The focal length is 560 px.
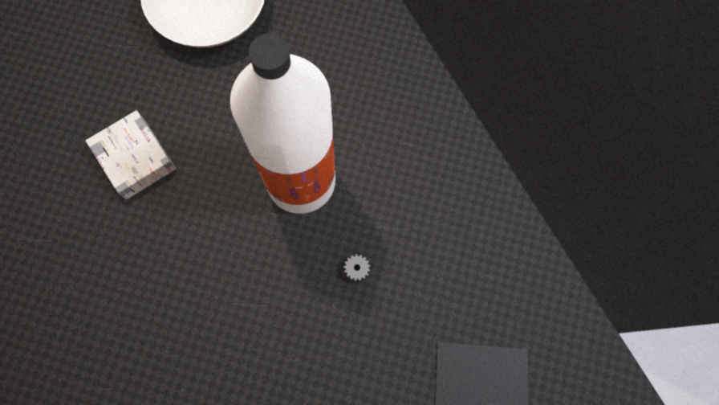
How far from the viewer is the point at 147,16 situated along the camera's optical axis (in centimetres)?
73.0

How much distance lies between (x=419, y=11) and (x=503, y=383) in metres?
1.17

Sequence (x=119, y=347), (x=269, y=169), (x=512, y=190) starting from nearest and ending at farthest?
(x=269, y=169) → (x=119, y=347) → (x=512, y=190)

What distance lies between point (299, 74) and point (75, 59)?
46.1cm

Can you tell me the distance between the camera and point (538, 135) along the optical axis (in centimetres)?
128.9

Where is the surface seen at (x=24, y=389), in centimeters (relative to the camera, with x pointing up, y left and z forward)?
(-21.3, 38.3, 64.5)

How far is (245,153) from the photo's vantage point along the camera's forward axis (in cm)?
72.9

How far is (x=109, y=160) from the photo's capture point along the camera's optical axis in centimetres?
69.2

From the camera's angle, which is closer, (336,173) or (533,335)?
(533,335)

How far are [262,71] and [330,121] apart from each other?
0.376ft

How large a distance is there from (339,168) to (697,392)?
140.3 cm

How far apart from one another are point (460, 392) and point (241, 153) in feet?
1.30

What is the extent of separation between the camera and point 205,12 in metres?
0.78

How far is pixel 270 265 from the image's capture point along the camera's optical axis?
0.69 meters

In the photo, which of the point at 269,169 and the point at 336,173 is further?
the point at 336,173

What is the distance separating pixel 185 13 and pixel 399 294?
1.571 feet

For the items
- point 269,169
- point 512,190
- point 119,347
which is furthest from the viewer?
point 512,190

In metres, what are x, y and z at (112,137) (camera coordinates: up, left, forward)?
(0.081, 0.306, 0.700)

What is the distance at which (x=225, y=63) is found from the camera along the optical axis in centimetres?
76.3

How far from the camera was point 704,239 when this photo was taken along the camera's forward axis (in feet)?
3.10

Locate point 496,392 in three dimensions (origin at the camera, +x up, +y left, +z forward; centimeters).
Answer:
(-22.0, -15.8, 65.4)

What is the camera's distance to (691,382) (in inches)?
62.08
